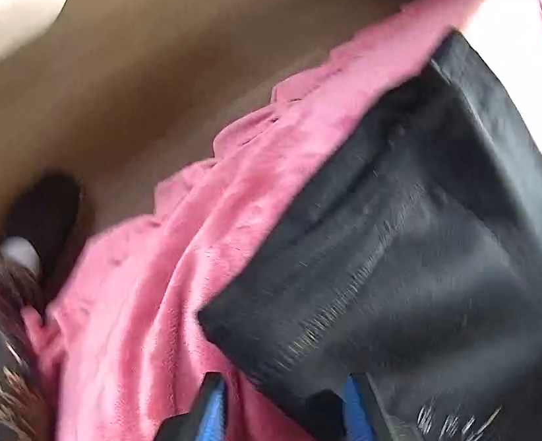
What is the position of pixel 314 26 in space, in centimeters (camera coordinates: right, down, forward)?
(10.2, -48.1, 92.2)

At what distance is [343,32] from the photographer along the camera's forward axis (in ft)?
3.226

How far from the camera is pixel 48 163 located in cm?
52.1

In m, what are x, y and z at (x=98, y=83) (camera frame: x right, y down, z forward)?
(-0.275, -0.225, 0.589)

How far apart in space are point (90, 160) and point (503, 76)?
558 mm

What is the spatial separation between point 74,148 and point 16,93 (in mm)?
135

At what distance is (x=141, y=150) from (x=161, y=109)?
85mm

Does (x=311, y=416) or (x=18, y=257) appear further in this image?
(x=18, y=257)

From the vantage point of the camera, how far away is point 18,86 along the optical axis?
1.676 feet

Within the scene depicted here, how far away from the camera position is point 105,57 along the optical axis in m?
0.604

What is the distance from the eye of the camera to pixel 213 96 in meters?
0.708

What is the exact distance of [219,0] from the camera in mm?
771

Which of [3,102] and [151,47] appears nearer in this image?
[3,102]

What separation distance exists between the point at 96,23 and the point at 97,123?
0.201 meters

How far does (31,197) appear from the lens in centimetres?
47.7

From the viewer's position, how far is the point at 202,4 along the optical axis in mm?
743
